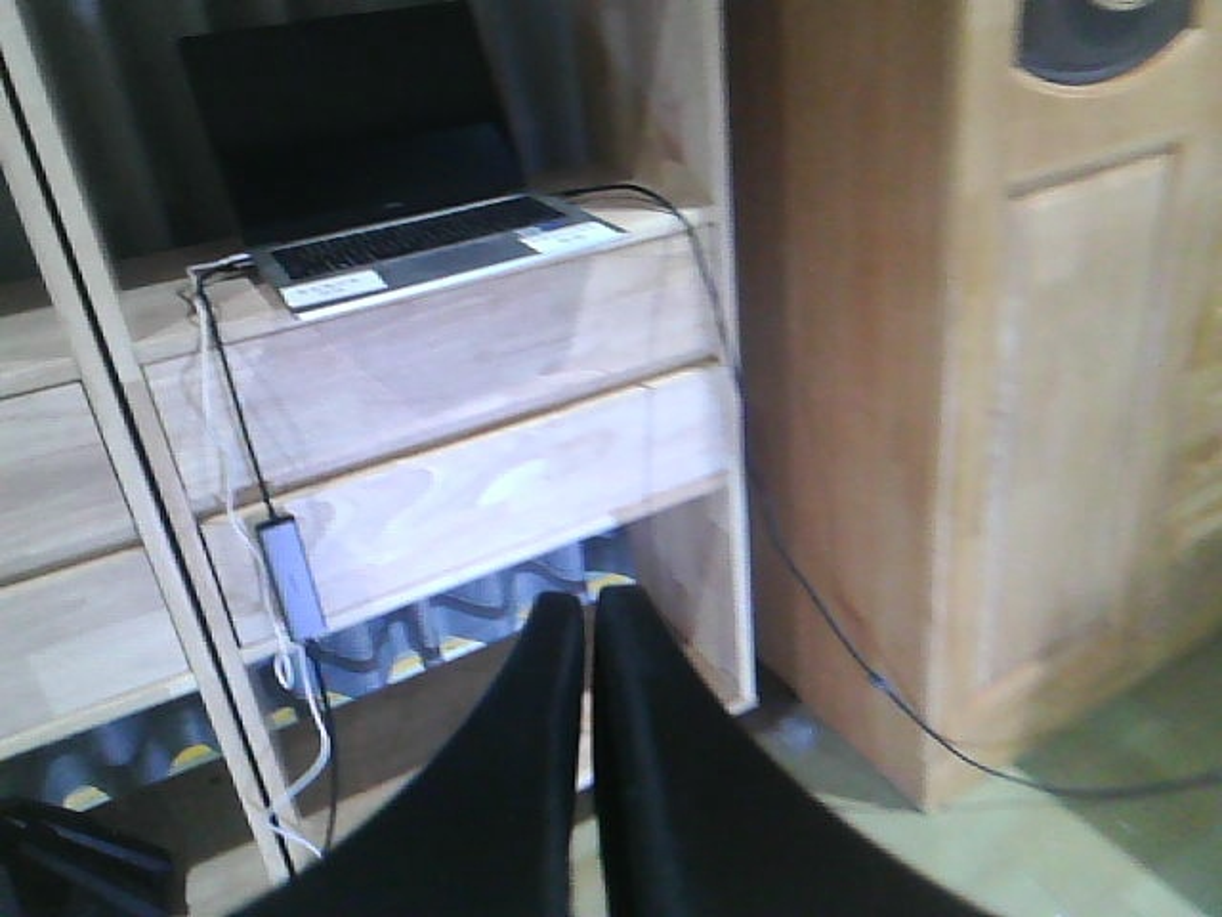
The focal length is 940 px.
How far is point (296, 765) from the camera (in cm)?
105.6
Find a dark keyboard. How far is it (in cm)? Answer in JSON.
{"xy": [312, 258], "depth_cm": 88.0}
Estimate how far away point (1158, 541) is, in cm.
126.8
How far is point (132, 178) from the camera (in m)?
1.061
